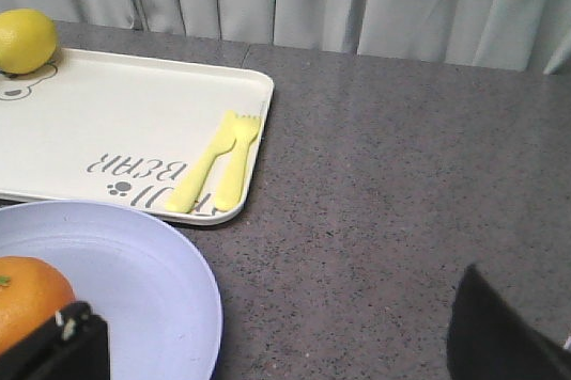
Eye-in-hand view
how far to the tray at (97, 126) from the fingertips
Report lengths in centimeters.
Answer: 44.8 cm
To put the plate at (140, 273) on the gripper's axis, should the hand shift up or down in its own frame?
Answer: down
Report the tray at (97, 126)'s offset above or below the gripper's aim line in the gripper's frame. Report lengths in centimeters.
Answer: 5.2 cm down
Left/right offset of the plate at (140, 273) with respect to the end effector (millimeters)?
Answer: 90 mm to the left
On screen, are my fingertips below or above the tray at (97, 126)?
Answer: below
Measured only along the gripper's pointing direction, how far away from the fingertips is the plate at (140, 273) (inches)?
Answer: 8.8 in
